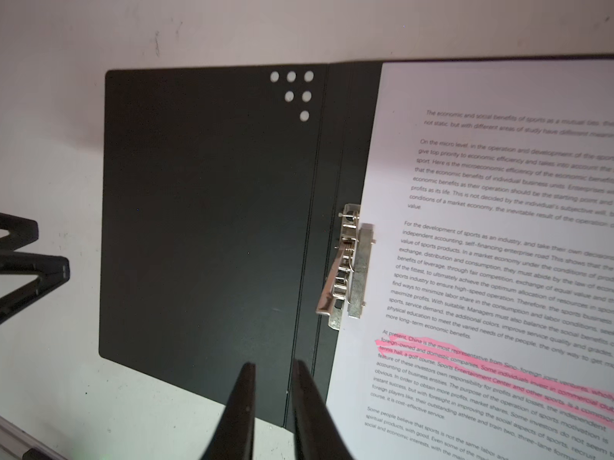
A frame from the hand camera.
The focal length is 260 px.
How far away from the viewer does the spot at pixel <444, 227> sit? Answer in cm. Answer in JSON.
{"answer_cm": 20.8}

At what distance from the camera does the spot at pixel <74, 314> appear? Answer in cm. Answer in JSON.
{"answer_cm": 28.2}

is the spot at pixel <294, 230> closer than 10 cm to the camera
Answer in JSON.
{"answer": false}

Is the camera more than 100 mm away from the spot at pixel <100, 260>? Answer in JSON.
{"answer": true}

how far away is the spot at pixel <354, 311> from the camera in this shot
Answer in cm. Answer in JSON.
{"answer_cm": 22.3}

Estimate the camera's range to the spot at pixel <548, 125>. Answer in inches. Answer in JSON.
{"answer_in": 7.6}

